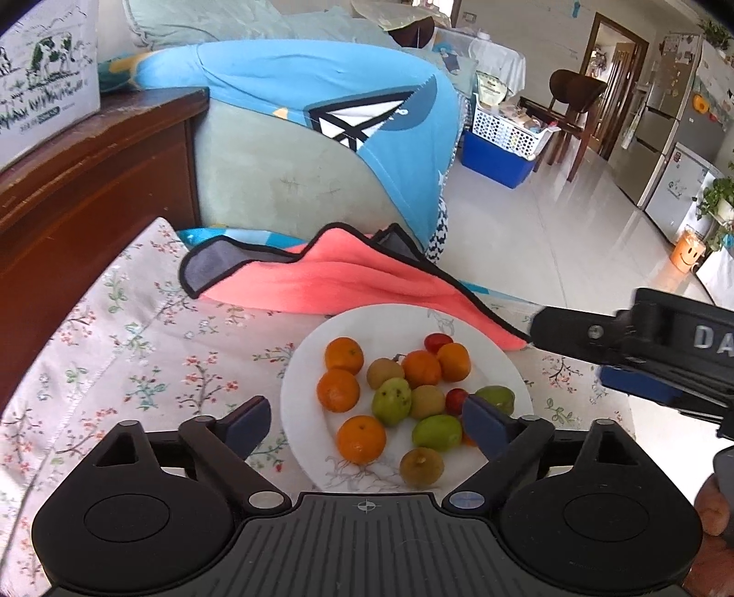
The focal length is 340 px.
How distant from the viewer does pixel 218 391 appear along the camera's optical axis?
0.251 meters

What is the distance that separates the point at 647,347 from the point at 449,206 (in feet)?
4.294

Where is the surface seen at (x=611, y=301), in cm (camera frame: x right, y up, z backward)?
(92.7, 6.4, -106.3)

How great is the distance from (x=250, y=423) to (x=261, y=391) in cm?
14.7

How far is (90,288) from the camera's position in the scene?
258 mm

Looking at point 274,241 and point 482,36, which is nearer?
point 274,241

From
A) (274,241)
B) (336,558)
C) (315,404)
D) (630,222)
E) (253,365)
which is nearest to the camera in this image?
(336,558)

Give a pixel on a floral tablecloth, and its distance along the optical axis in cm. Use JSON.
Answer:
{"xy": [137, 349], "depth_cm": 26.4}

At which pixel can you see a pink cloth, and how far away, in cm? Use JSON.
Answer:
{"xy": [348, 287], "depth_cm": 33.0}

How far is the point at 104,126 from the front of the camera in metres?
0.203

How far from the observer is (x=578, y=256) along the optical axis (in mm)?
1237

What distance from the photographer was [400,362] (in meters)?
0.298

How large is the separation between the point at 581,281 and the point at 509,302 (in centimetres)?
95.3

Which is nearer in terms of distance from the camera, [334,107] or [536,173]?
[334,107]

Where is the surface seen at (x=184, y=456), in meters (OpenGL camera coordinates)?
(-0.052, -0.040, -0.082)

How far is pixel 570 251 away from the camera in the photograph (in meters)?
1.245

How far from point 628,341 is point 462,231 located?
115.1cm

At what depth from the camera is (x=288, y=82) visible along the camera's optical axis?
294 mm

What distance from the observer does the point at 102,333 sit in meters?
0.248
